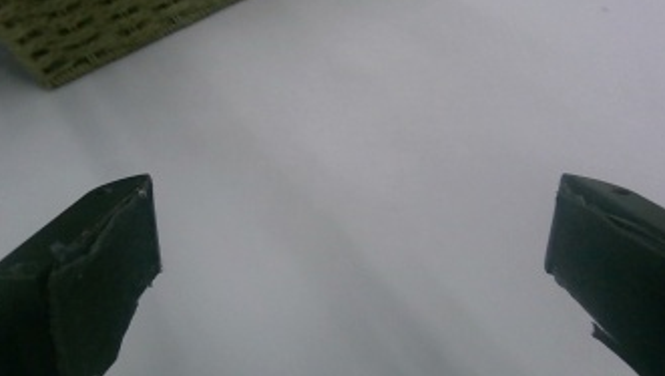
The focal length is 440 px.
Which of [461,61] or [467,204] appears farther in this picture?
[461,61]

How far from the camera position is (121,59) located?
254mm

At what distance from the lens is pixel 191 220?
0.20m

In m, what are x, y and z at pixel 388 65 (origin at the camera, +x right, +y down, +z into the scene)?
(0.031, -0.067, 0.237)

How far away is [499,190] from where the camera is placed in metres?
0.20

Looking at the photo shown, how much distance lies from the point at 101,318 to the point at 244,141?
0.16 meters

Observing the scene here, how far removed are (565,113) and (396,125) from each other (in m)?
0.08

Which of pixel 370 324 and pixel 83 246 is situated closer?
pixel 83 246

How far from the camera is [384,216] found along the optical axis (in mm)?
193

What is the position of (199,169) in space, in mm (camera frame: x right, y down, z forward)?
(-65, -9, 211)

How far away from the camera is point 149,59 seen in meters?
0.25

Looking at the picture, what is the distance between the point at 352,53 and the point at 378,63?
1.6 cm

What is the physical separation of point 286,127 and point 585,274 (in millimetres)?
162

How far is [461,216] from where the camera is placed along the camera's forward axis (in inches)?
7.51

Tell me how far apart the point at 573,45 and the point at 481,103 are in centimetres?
6.6

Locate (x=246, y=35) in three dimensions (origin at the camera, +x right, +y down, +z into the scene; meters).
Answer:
(-0.052, -0.092, 0.255)

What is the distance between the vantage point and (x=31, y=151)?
0.22m

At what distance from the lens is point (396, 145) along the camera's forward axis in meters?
0.21

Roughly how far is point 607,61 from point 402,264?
15.6 cm

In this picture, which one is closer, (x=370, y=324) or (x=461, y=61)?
(x=370, y=324)

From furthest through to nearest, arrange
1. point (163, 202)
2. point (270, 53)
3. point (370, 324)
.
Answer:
point (270, 53) → point (163, 202) → point (370, 324)

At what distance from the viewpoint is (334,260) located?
0.607 ft

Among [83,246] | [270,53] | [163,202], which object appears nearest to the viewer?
[83,246]
